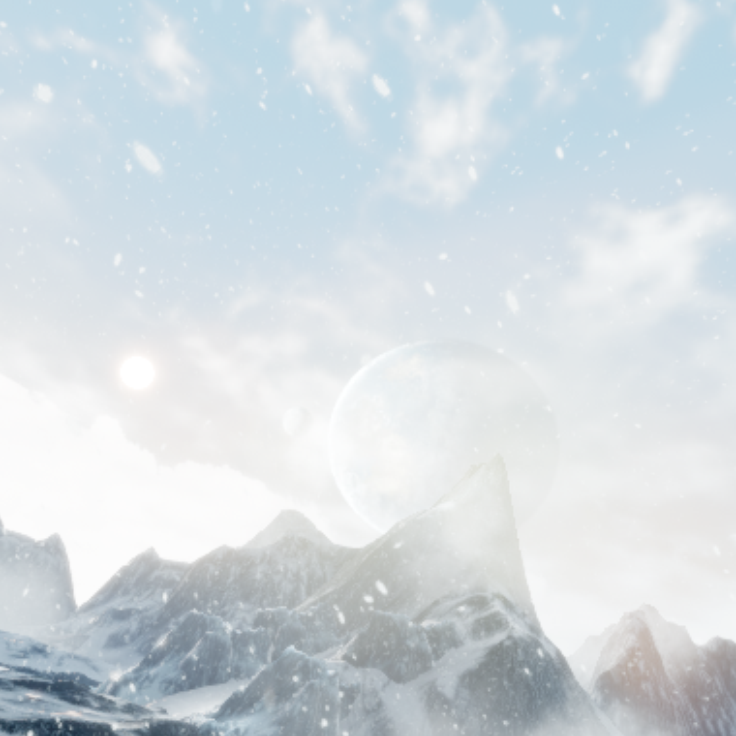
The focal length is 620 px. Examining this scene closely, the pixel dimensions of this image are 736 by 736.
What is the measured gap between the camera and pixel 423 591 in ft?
184

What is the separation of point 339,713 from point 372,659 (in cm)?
681

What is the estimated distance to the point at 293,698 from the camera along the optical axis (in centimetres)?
3317

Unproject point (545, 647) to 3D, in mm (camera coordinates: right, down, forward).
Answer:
(12724, 20801, 42311)

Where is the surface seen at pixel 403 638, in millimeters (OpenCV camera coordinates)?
(2497, 19639, 41175)

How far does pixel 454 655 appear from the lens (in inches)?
1648

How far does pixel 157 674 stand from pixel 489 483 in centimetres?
4247

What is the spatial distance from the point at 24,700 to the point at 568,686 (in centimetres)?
3289

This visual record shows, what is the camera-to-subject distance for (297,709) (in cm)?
3172

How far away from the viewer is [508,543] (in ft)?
217

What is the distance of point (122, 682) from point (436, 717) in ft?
70.7

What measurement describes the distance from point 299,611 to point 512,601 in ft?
66.7

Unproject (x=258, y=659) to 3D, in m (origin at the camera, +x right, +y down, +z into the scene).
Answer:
(-8.84, 24.18, 46.59)

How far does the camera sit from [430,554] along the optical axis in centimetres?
6130

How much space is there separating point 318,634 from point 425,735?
67.2 feet

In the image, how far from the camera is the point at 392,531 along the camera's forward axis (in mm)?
68152

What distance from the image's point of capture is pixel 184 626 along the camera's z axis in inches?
1832

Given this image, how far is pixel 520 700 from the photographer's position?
36223 mm
